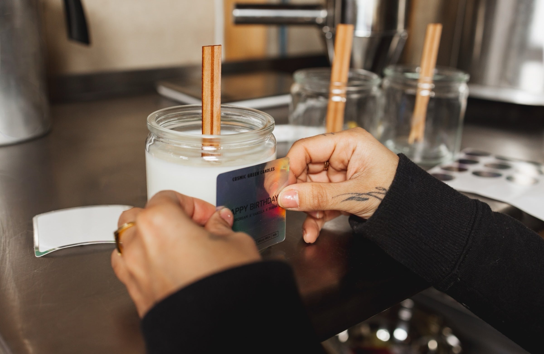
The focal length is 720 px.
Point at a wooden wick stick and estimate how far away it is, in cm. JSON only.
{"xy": [425, 82], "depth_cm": 69.6}
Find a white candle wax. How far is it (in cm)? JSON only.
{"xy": [191, 174], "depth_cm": 44.6}
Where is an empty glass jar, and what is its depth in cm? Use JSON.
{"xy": [435, 116], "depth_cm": 72.0}
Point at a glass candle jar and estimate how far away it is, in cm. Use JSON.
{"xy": [202, 151], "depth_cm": 45.1}
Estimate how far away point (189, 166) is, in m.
0.45
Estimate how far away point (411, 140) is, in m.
0.71
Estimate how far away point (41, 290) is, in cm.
45.2
